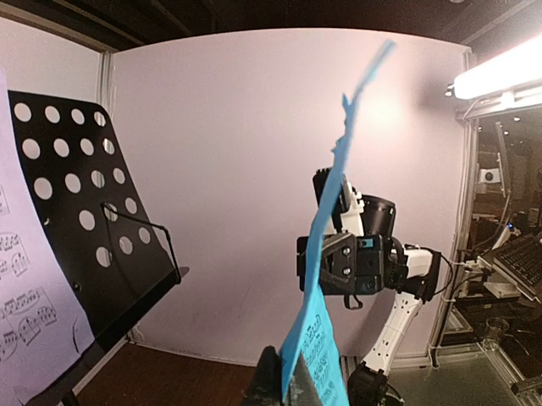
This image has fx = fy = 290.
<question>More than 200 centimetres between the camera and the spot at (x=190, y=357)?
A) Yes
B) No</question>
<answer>B)</answer>
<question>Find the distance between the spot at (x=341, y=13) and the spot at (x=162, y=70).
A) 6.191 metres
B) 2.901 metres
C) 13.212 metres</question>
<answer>B)</answer>
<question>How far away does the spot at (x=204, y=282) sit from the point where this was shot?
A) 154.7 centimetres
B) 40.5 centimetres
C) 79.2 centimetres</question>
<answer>C)</answer>
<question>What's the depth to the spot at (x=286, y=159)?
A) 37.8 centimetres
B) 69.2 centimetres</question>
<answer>B)</answer>
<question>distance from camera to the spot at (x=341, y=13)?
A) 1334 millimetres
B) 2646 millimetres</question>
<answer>B)</answer>
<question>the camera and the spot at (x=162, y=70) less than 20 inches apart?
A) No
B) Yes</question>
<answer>A)</answer>
